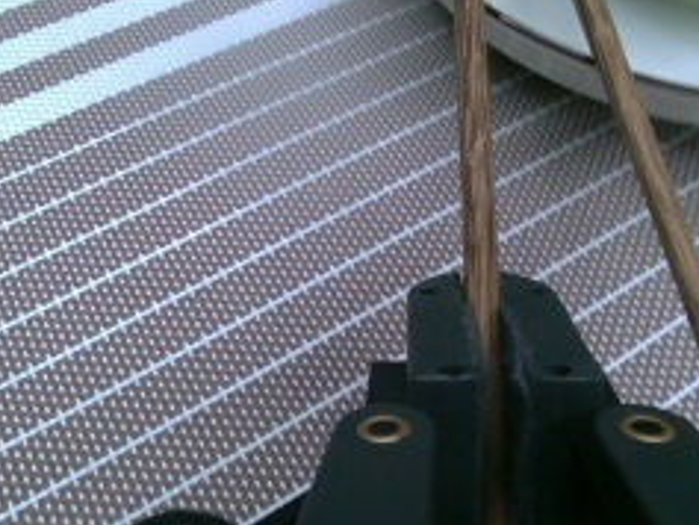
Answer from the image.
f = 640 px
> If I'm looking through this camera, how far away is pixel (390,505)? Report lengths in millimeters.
approx. 58 millimeters
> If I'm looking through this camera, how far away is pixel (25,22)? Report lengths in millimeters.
approx. 191 millimeters
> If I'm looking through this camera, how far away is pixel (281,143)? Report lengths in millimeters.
approx. 165 millimeters
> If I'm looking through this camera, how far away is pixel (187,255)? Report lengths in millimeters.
approx. 151 millimeters
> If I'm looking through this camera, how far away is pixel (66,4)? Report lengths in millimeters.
approx. 194 millimeters
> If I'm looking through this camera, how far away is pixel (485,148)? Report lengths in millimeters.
approx. 113 millimeters
